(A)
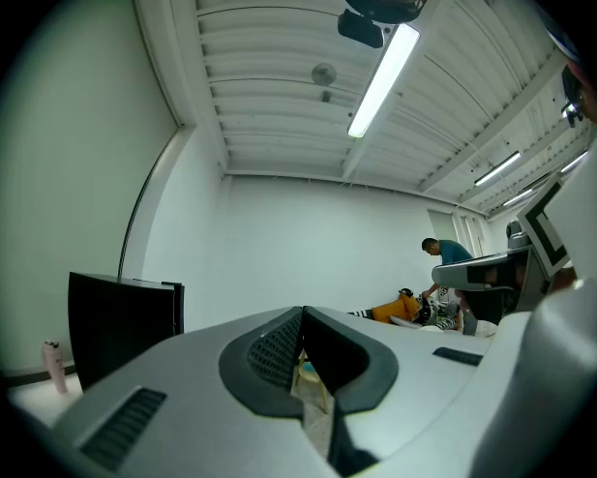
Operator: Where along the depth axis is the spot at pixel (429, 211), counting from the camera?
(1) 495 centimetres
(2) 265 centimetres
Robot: 2
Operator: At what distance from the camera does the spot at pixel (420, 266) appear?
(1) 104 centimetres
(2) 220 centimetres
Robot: 2
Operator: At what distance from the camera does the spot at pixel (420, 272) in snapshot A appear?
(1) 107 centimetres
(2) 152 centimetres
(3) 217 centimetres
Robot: 3
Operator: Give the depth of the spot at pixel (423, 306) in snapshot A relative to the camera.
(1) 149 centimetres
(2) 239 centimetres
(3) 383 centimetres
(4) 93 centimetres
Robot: 1
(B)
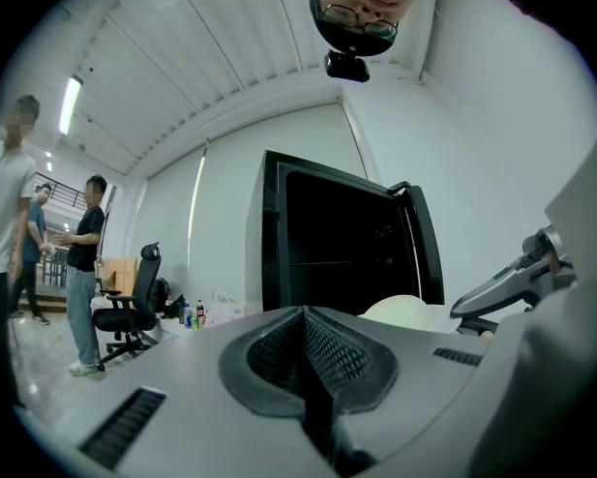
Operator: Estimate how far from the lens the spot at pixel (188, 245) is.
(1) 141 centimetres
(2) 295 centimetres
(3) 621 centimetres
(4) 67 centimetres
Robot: 1
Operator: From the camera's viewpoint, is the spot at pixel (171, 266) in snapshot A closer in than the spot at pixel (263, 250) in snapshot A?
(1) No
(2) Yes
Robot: 2
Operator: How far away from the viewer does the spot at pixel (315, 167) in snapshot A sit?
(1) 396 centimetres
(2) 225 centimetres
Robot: 2
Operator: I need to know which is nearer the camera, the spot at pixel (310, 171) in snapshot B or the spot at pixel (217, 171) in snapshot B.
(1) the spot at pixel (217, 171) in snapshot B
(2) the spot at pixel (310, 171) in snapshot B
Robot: 2
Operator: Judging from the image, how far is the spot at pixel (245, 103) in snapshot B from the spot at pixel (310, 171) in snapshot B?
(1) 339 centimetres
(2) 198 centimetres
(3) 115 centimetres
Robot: 2
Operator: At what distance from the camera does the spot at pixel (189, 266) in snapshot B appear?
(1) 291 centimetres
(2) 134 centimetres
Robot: 2
